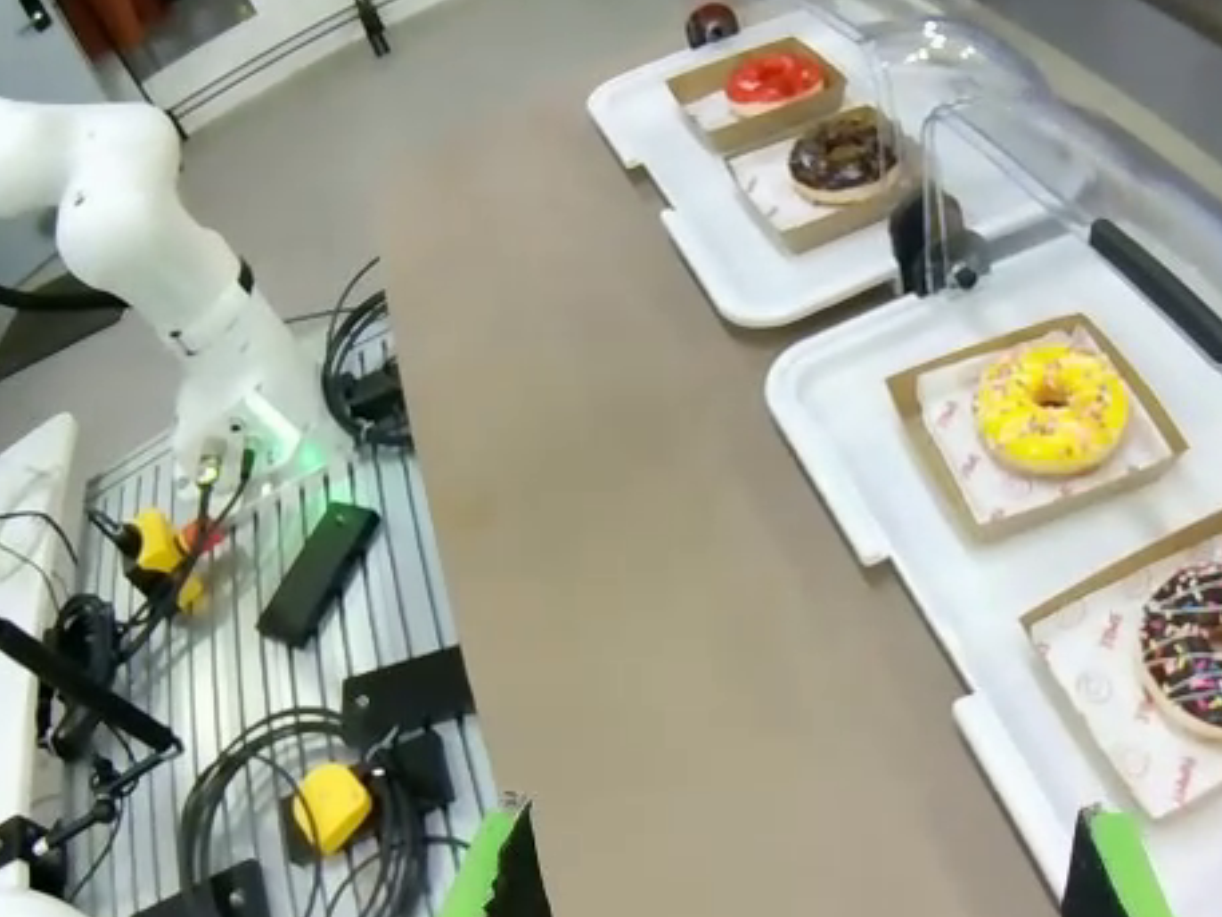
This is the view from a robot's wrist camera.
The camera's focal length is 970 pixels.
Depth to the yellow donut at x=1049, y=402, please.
0.579 m.
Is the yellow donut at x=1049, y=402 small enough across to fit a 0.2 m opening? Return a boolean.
True
